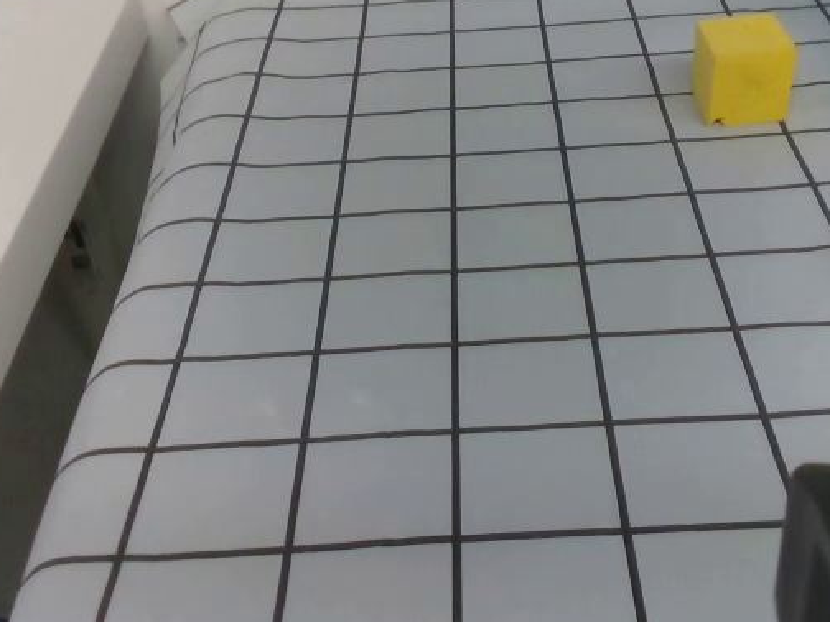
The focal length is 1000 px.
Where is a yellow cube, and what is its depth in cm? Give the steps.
Position in the image: (745, 53)
Edge pixels: (745, 15), (745, 124)
Span in pixels = 124 − 15 = 109 px
Real span ≈ 5.0 cm
Depth = focal length × real span / span in pixels = 1000 × 5.0 / 109 = 45.9 cm
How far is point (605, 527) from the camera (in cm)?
29.8
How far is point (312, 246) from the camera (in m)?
0.415
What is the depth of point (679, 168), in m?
0.445
